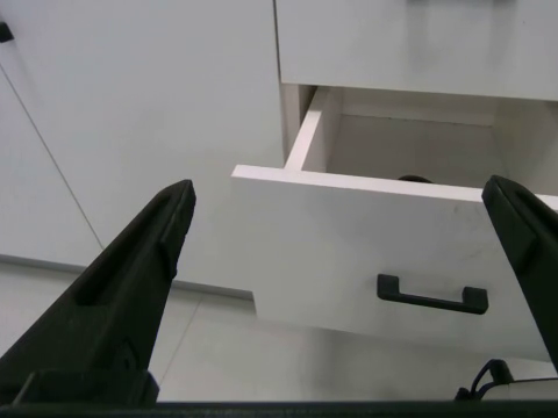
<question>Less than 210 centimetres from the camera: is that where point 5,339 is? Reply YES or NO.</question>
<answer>YES</answer>
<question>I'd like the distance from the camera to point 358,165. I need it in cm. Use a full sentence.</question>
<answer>The estimated depth of point 358,165 from the camera is 59.8 centimetres.</answer>
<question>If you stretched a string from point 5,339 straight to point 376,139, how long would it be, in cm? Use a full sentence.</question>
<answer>Going straight from point 5,339 to point 376,139 covers 85.8 centimetres.</answer>
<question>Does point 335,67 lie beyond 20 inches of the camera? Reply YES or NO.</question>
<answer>NO</answer>
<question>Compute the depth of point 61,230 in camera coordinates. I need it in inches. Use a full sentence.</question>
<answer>The camera sees point 61,230 at a depth of 29.7 inches.</answer>
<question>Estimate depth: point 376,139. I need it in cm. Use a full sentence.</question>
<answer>Relative to the camera, point 376,139 sits at a depth of 64.1 centimetres.</answer>
